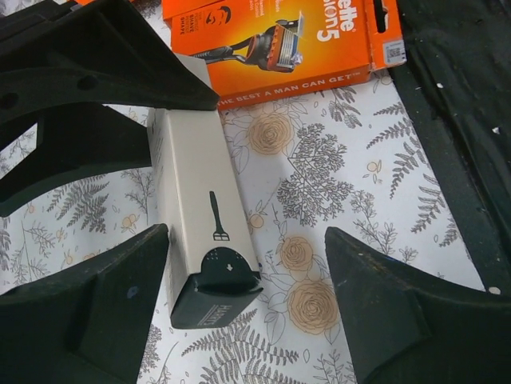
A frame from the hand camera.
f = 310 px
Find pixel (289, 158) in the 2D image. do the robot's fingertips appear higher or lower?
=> lower
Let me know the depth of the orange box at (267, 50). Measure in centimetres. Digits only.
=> 26.7
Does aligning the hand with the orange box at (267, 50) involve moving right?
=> yes
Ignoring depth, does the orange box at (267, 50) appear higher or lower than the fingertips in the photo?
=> higher
